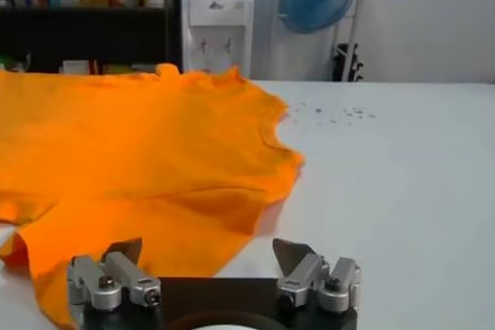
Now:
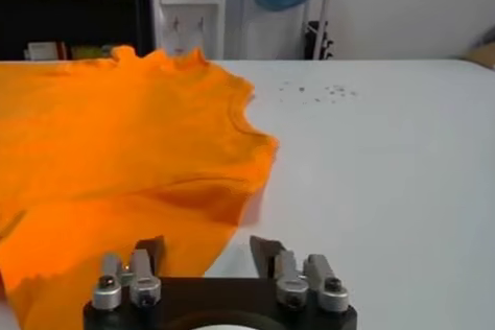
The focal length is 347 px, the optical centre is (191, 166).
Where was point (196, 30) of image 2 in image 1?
[224, 51]
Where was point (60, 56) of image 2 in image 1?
[91, 73]
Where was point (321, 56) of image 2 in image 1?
[350, 78]
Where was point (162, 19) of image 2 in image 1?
[190, 40]
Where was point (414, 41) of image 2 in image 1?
[449, 64]
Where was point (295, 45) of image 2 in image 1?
[323, 67]
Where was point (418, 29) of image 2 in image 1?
[454, 53]
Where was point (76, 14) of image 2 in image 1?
[109, 34]
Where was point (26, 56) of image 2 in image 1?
[60, 73]
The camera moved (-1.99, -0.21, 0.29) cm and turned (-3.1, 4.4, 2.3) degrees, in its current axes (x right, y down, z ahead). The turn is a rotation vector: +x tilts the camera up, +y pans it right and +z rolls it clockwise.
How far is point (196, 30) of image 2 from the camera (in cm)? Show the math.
Match in image 1: (224, 51)
Lens distortion: small
With the camera's turn undone = (224, 51) rotated by (3.1, -4.4, -2.3) degrees = (193, 30)
Parallax in x = 193 − 196 = -3 px, too small to triangulate
Estimated depth ≈ 145.5 cm
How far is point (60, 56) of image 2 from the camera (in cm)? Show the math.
Match in image 1: (91, 73)
Lens distortion: small
With the camera's turn undone = (91, 73) rotated by (3.1, -4.4, -2.3) degrees = (55, 55)
Parallax in x = 55 − 60 = -5 px, too small to triangulate
Estimated depth ≈ 175.0 cm
